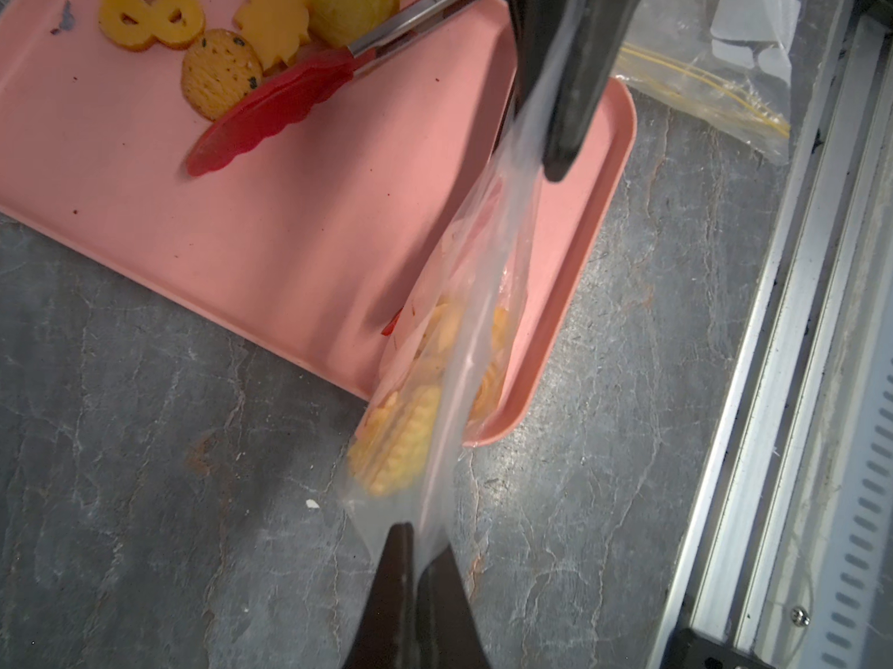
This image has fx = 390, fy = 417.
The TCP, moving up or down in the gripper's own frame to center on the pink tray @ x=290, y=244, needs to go 3.4 cm up.
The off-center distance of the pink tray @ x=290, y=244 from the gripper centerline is 6.5 cm to the left.
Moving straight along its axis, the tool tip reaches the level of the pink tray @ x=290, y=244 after 13.6 cm.
